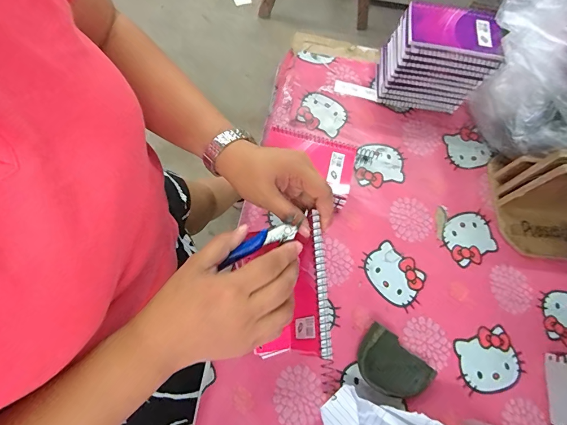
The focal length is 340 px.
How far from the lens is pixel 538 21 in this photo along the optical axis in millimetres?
418

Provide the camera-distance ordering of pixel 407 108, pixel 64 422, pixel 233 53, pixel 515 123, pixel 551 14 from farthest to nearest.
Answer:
pixel 233 53, pixel 407 108, pixel 515 123, pixel 551 14, pixel 64 422

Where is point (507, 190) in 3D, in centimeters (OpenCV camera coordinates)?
(33.0, -3.3, 52.5)

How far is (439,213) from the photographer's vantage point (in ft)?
1.711

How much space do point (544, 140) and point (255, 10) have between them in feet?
4.867

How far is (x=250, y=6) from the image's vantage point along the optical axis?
5.234 feet

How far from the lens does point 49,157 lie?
0.670 feet

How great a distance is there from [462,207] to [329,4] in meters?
1.522

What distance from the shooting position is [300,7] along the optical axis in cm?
173.1

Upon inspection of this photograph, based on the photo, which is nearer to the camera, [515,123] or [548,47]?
[548,47]

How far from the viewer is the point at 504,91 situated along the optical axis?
19.76 inches

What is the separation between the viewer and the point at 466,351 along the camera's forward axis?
0.456 m

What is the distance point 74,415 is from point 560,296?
23.43 inches

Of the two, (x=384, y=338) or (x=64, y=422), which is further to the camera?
(x=384, y=338)

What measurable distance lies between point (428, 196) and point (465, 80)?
18.2cm

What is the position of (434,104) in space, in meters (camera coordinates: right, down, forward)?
(0.247, -0.178, 0.575)

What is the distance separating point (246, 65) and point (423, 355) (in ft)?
4.344

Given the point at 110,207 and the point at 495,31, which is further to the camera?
the point at 495,31

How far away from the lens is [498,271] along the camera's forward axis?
0.499 metres

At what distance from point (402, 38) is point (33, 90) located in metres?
0.475

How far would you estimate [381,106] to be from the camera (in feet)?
1.922

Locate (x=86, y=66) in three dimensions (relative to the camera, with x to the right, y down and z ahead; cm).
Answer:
(-14.1, -10.4, 23.4)

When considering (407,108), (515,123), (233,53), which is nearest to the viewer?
(515,123)
